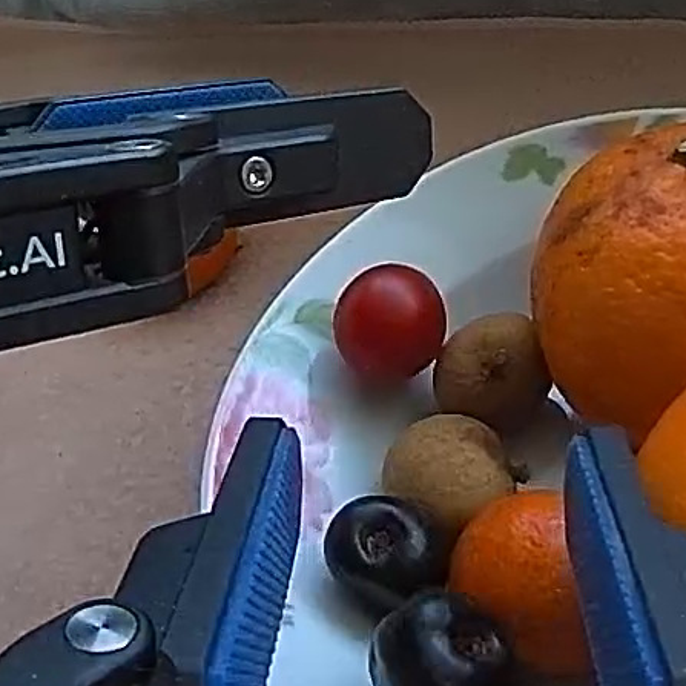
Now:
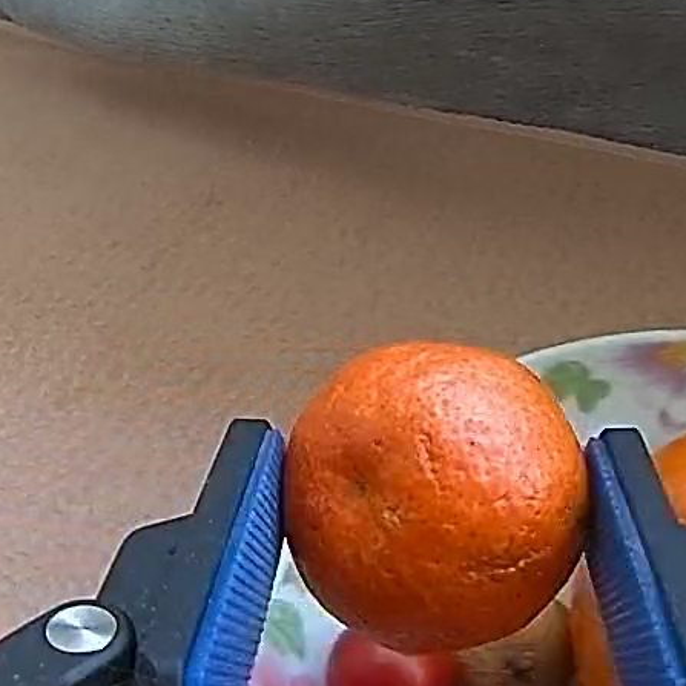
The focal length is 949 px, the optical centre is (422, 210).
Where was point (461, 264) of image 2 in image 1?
[451, 126]
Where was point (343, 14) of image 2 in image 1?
out of view
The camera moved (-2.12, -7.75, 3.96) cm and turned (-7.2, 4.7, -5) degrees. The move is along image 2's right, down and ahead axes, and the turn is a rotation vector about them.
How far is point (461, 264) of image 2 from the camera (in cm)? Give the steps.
In image 1: (451, 126)
Lens distortion: small
With the camera's turn undone = (451, 126) rotated by (7.2, -4.7, 5) degrees = (386, 3)
Parallax in y = 3 − 264 = -261 px
Pixels from centre = 3 − 210 = -207 px
Depth = (focal length × move down − pixels from centre × move ahead) / parallax = (949 × (-7.75) − (-207) × 3.96) / (-261) = (-7354.75 − (-819.72)) / (-261) = -6535.03 / (-261) = 25.0 cm
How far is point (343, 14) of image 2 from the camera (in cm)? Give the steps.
In image 1: out of view, so can't triangulate
Depth ≈ 24.5 cm
